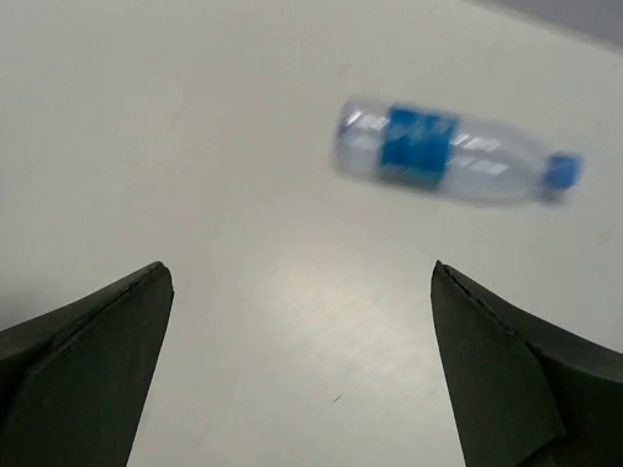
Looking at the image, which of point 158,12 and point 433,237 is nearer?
point 433,237

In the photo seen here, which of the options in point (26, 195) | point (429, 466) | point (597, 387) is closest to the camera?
point (597, 387)

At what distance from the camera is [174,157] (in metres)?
0.507

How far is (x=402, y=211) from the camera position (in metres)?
0.466

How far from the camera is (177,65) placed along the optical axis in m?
0.550

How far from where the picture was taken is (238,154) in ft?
1.648

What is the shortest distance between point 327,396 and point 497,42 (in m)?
0.419

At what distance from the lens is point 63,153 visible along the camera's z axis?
20.42 inches

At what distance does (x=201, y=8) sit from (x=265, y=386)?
0.447m

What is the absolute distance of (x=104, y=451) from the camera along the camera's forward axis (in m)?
0.107

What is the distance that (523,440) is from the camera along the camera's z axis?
8.4 centimetres

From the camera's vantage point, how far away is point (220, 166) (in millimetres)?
498

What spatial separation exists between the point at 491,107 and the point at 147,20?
1.365 feet

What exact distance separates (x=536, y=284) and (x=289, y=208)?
0.239 metres

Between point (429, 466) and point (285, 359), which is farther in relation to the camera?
point (285, 359)

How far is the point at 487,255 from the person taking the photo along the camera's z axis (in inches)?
17.48

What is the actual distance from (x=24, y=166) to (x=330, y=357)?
0.381 m

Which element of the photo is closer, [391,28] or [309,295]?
[309,295]

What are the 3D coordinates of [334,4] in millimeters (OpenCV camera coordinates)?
(28, -273, 566)

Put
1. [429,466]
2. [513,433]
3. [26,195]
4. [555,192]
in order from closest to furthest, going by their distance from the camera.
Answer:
[513,433], [429,466], [555,192], [26,195]

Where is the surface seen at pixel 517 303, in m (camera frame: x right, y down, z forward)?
(0.183, 0.063, 0.426)

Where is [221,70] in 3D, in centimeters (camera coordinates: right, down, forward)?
(-10.2, -18.4, 54.3)

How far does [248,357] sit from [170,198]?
179mm
